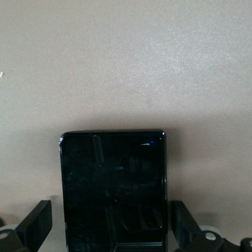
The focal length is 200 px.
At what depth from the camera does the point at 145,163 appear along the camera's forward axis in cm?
12.4

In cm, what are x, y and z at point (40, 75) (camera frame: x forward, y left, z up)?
(14.0, 5.9, 3.5)

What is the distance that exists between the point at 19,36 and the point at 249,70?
0.495 feet

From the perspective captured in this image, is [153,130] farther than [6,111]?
No

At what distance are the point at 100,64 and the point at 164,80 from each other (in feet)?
0.14

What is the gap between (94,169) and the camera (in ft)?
0.42

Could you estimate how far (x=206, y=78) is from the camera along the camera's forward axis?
0.12 meters

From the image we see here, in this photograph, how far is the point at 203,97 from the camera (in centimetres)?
12.7

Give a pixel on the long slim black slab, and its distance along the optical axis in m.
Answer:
(113, 189), 0.127 m

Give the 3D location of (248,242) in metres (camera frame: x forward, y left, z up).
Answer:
(0.095, -0.058, -0.055)

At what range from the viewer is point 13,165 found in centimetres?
15.1

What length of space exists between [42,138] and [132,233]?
0.293 ft

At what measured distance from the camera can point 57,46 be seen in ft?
0.45

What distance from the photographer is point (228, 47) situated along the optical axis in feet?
0.40

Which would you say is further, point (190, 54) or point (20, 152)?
point (20, 152)

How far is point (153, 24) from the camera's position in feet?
0.41

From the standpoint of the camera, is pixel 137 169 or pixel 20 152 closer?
pixel 137 169

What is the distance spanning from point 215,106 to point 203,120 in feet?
0.04
